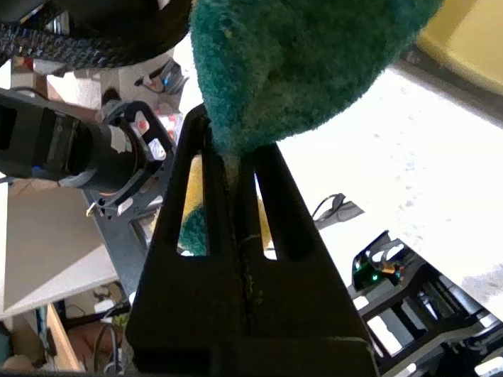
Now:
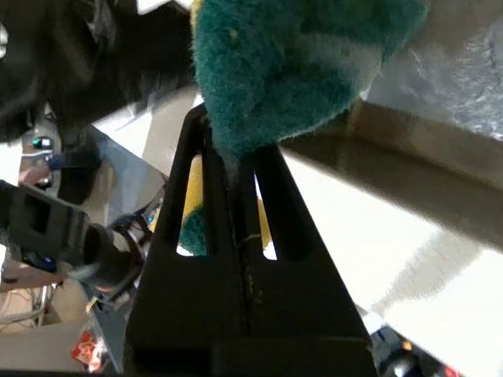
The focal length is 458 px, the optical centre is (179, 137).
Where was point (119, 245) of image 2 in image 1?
[118, 145]
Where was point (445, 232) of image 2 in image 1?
out of view
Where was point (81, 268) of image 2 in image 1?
[72, 177]
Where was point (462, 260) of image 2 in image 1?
out of view
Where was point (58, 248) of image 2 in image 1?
[30, 164]
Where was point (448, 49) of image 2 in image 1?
out of view
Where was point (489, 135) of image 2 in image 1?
out of view
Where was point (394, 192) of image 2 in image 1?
out of view
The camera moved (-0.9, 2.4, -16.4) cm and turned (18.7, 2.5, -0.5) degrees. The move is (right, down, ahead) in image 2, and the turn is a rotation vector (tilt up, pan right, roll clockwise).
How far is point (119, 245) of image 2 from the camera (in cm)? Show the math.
Match in image 1: (118, 145)
Lens distortion: small
With the camera's turn undone = (118, 145) rotated by (-18.7, -2.5, 0.5) degrees = (92, 301)
Disparity in y = 301 − 245 = 56 px
Pixels from centre = 301 − 137 = 164 px
Depth = (focal length × move down − pixels from centre × move ahead) / disparity = (458 × 2.4 − 164 × (-16.4)) / 56 = (1099.2 − (-2689.6)) / 56 = 3788.8 / 56 = 67.7 cm
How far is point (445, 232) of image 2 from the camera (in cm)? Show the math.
Match in image 1: out of view, so can't triangulate
Estimated depth ≈ 35.6 cm
